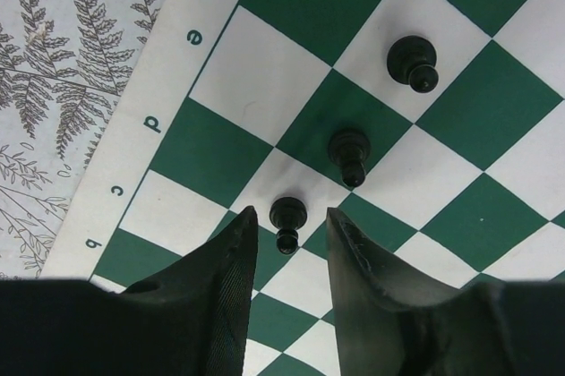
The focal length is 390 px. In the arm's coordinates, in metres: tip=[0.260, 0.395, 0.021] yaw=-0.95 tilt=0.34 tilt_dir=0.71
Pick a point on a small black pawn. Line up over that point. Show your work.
Small black pawn: at (286, 210)
Going straight down, the gripper lands at: (293, 196)
Error right in the picture ≈ -0.003 m
Error up in the picture ≈ -0.005 m
Picture right, in the arm's axes = (cos(yaw), sin(yaw)) = (cos(-0.95), sin(-0.95)) = (0.582, -0.813)
Picture up, in the arm's axes = (-sin(yaw), cos(yaw)) = (0.813, 0.582)
Move = error right * picture right + error up * picture up = -0.003 * (0.582, -0.813) + (-0.005) * (0.813, 0.582) = (-0.006, 0.000) m
Target = tip + move = (0.260, 0.395) + (-0.006, 0.000) = (0.254, 0.395) m
Distance to move = sqrt((-0.006)^2 + 0.000^2) = 0.006 m
Lined up to begin with (within 0.02 m)? 0.006 < 0.02, so yes
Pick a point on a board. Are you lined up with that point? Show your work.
Board: at (513, 192)
Going straight down, the gripper lands at: (293, 196)
Error right in the picture ≈ 0.089 m
Error up in the picture ≈ 0.002 m
Picture right, in the arm's axes = (cos(yaw), sin(yaw)) = (cos(-0.95), sin(-0.95)) = (0.582, -0.813)
Picture up, in the arm's axes = (-sin(yaw), cos(yaw)) = (0.813, 0.582)
Move = error right * picture right + error up * picture up = 0.089 * (0.582, -0.813) + 0.002 * (0.813, 0.582) = (0.053, -0.071) m
Target = tip + move = (0.260, 0.395) + (0.053, -0.071) = (0.313, 0.324) m
Distance to move = sqrt(0.053^2 + (-0.071)^2) = 0.089 m
Lined up (within 0.02 m)? 0.089 >= 0.02, so no
